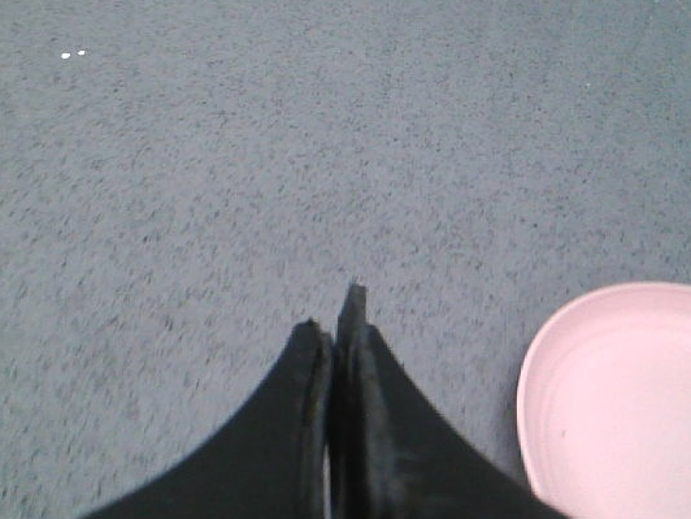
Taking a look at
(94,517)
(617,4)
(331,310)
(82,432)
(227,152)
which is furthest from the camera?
(617,4)

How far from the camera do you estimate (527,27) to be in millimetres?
583

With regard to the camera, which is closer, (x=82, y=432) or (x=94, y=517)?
(x=94, y=517)

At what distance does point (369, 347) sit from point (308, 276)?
0.256m

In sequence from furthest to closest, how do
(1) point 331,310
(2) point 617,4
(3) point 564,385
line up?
(2) point 617,4, (1) point 331,310, (3) point 564,385

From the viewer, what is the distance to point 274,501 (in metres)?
0.064

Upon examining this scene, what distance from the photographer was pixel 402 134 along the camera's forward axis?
45.9 cm

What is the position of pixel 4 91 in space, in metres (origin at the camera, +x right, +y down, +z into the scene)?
(-0.240, -0.118, 0.445)

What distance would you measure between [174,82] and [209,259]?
0.180 meters

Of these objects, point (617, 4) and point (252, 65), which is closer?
point (252, 65)

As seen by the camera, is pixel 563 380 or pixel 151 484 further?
pixel 563 380

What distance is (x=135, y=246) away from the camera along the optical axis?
364mm

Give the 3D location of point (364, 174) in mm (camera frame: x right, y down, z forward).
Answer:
(13, -57, 424)

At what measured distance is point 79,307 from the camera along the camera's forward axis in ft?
1.095

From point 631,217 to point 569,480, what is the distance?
200 mm

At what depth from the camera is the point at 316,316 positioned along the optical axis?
344mm

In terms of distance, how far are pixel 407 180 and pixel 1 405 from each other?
0.265 meters

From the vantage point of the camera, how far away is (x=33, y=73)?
1.517 feet

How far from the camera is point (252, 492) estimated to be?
66mm

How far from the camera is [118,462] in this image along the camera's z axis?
0.283m

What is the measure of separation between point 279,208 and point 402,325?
0.361 feet

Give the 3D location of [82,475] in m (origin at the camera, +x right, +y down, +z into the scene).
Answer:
(-0.112, 0.091, 0.278)

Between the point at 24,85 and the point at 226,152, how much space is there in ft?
0.528
